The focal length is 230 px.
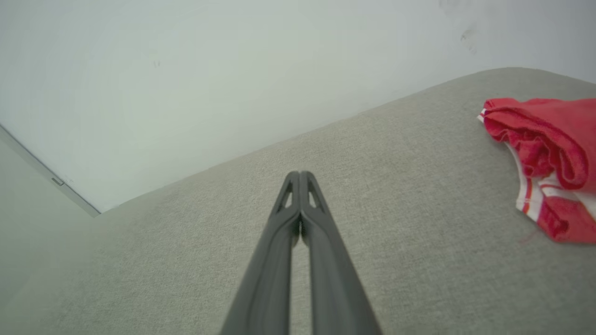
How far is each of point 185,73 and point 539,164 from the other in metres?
0.699

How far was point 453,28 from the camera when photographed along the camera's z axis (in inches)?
20.24

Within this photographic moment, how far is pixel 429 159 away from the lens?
252mm

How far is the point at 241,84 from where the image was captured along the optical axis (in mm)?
610

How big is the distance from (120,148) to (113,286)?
606 millimetres

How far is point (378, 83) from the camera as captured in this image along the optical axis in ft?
1.933

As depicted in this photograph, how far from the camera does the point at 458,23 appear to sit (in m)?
0.508

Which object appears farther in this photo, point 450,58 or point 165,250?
point 450,58

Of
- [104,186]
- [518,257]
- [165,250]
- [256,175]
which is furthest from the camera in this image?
[104,186]

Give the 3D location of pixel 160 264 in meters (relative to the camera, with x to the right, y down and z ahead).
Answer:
(-0.178, 0.131, 0.290)

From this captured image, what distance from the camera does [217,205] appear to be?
1.147ft

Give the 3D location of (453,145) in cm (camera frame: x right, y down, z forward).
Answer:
(17.8, -2.2, 25.6)

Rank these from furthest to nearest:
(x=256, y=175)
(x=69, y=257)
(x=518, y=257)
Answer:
(x=69, y=257) → (x=256, y=175) → (x=518, y=257)

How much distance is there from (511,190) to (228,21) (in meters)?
0.611

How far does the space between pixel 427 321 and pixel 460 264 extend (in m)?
0.049

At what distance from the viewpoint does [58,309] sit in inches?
12.05

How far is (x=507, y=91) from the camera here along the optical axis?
1.002 ft

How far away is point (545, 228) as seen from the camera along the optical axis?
0.502ft

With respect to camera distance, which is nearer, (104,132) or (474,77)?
(474,77)

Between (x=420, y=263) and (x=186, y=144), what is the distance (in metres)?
0.719

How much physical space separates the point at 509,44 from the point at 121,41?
96.7 centimetres

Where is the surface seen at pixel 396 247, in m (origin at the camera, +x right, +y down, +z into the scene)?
(0.083, 0.070, 0.189)

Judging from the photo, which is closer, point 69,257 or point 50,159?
point 69,257
